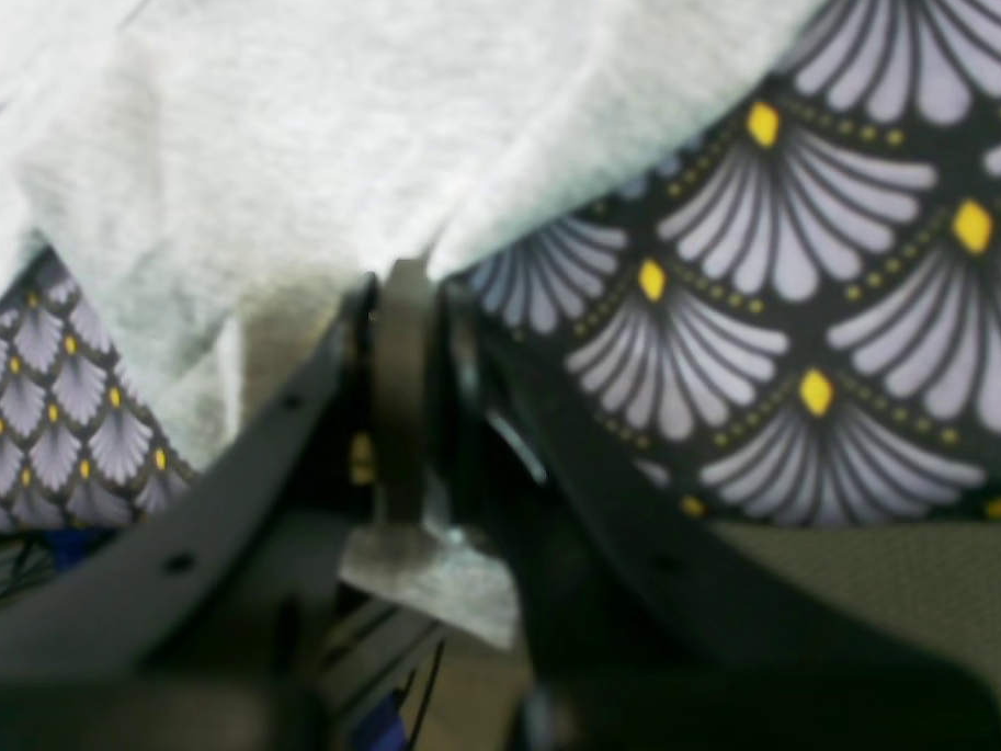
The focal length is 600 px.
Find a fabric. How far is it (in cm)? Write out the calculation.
Location: (825, 310)
Edge pixels: (799, 41), (799, 525)
Apparent size = 525 − 41 = 484 px
Actual size ≈ 7.1 cm
Distance from the camera = focal length × actual size / apparent size = 600 × 7.1 / 484 = 8.8 cm
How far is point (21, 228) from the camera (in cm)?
20.2
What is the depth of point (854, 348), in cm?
8.4
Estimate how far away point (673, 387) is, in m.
0.096
